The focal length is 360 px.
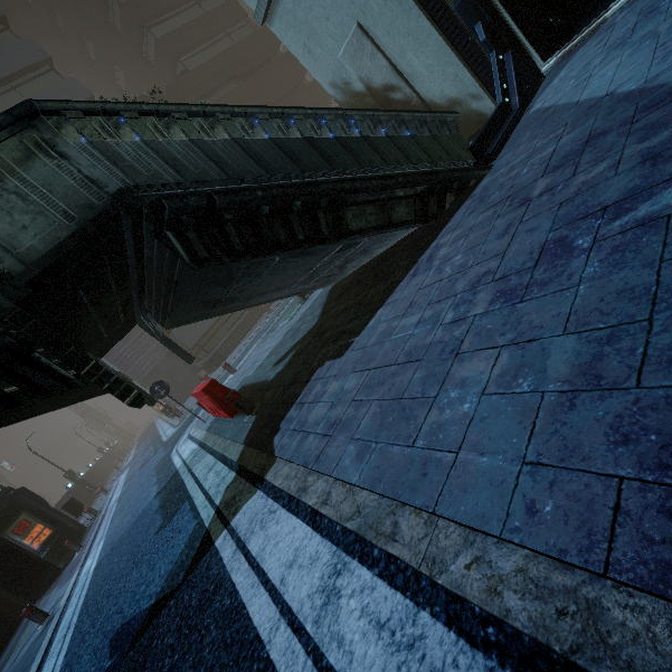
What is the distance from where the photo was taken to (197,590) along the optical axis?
11.9ft

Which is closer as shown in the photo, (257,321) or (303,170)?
(303,170)

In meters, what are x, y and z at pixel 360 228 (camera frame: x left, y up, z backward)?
(-0.35, 1.56, -5.17)

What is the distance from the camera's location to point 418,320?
3.81 m

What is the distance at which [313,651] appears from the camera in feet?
6.59

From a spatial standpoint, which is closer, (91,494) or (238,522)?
(238,522)

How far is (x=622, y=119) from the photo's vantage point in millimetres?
3338

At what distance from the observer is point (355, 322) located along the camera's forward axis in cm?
563

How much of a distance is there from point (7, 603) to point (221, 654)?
16.5 metres

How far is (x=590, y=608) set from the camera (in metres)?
1.21

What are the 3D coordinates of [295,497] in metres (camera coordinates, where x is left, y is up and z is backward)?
(0.37, -1.48, -3.33)

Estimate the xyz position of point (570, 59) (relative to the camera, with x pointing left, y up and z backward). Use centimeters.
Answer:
(-430, 506, -646)

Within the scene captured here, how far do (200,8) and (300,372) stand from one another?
36259mm

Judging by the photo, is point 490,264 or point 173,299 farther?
point 173,299

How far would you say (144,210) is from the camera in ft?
12.1

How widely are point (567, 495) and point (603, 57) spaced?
6.55 meters

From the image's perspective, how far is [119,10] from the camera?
25955 millimetres

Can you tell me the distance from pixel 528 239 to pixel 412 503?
2463mm

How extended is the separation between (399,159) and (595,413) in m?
4.99

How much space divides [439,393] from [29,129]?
170 inches

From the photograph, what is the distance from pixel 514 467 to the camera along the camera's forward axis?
1.75 metres

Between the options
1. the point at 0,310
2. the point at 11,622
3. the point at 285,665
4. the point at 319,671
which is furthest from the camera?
the point at 11,622

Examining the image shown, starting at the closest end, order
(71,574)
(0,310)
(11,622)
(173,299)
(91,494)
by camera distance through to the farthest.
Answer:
(0,310)
(173,299)
(71,574)
(11,622)
(91,494)
